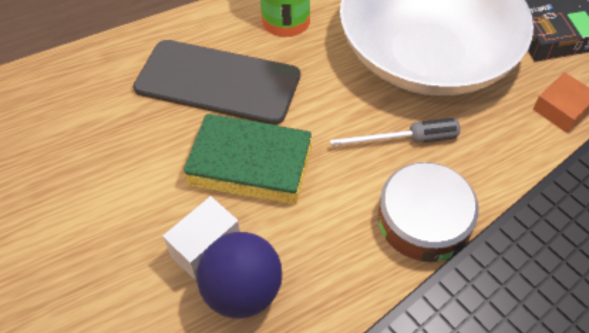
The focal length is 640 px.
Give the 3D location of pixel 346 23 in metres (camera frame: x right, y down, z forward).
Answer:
(0.054, -0.149, 0.653)

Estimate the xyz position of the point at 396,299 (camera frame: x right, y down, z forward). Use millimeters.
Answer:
(85, 109, 533)

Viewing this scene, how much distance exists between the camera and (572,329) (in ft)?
1.63

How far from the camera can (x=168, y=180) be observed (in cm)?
60.2

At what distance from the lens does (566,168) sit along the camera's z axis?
58.3cm

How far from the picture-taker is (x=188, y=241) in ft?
1.72

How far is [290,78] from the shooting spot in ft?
2.16

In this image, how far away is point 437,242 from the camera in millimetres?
522

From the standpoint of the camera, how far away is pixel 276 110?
0.64m

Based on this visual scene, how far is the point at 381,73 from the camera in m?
0.61

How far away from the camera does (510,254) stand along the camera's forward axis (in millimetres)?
534
